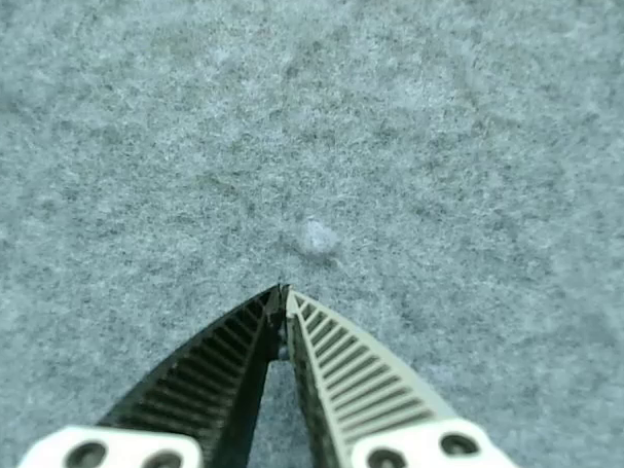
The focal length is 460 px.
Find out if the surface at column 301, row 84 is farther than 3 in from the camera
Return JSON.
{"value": true}
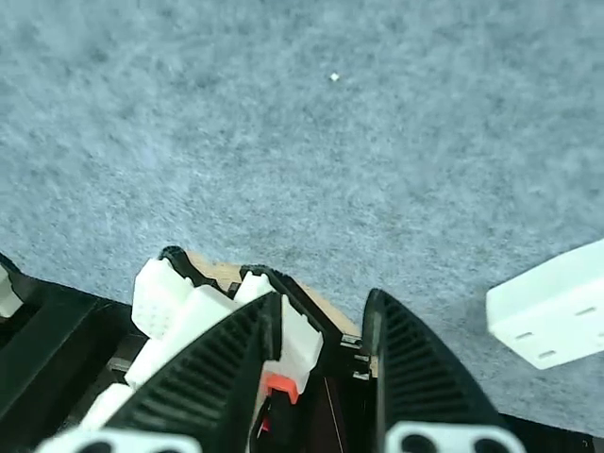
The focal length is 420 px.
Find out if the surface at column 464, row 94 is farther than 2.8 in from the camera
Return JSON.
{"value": true}
